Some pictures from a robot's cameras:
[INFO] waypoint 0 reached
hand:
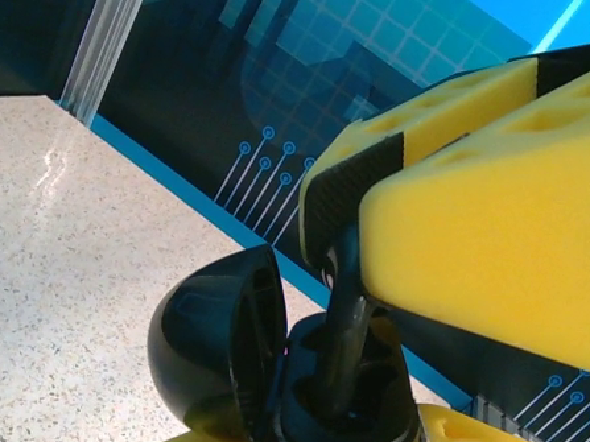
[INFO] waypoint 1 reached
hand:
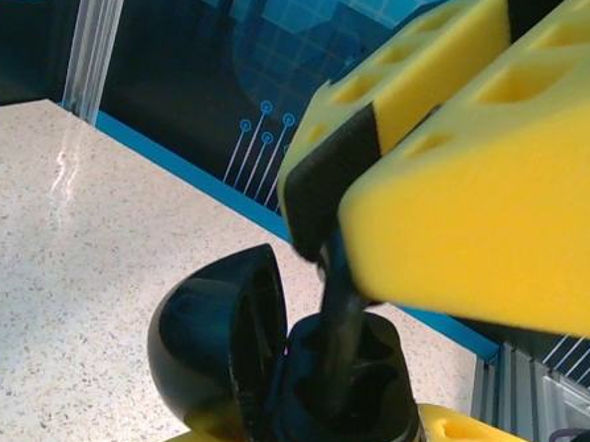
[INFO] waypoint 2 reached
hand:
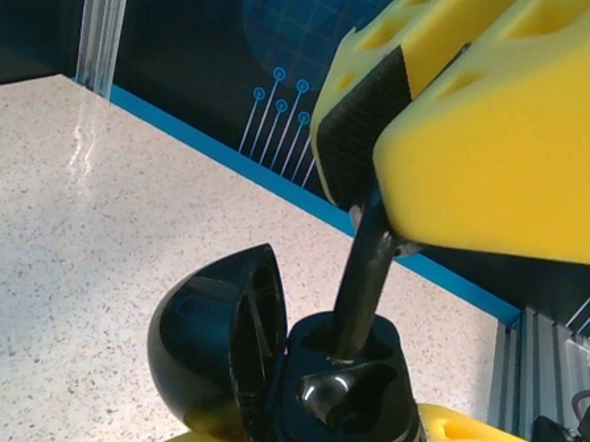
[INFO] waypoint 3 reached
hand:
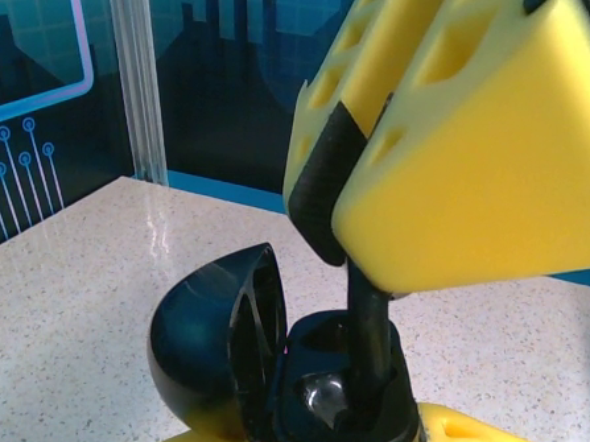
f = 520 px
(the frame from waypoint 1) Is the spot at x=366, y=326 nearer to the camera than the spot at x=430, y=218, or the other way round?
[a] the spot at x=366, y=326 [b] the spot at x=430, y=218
[b] the spot at x=430, y=218
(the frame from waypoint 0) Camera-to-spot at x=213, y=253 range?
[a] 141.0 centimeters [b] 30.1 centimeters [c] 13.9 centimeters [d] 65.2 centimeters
[d] 65.2 centimeters
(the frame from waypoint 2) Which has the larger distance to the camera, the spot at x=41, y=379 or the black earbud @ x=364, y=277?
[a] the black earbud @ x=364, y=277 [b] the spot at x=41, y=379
[b] the spot at x=41, y=379
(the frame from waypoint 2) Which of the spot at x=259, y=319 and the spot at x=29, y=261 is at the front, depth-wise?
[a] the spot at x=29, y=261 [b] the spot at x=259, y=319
[b] the spot at x=259, y=319
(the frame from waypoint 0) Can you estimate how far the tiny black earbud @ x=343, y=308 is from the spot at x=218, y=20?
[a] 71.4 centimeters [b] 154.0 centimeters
[a] 71.4 centimeters
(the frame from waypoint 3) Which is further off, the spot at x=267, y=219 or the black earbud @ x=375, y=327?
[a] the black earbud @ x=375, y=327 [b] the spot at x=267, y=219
[b] the spot at x=267, y=219
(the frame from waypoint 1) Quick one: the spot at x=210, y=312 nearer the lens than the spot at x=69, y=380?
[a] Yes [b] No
[a] Yes
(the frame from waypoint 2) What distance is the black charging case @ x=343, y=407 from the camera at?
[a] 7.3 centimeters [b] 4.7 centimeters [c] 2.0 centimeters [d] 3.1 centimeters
[a] 7.3 centimeters
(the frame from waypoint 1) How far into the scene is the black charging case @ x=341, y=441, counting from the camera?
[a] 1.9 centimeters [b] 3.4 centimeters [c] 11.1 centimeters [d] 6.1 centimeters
[d] 6.1 centimeters
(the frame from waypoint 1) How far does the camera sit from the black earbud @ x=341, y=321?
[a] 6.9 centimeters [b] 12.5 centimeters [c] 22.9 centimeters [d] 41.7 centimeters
[a] 6.9 centimeters
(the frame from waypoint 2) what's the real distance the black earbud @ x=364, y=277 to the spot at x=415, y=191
1.5 centimeters
